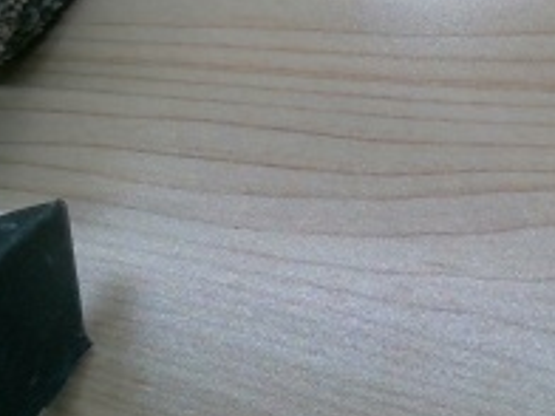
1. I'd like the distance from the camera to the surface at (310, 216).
10.8 cm.
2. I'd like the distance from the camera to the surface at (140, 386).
9.9 cm.
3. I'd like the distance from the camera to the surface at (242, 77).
12.1 cm.
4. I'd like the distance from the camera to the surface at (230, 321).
10.2 cm.
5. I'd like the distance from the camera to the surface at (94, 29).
12.8 cm.
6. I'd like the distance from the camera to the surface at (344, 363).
9.7 cm.
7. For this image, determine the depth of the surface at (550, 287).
9.9 cm.
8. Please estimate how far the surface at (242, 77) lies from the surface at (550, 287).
6.8 cm.
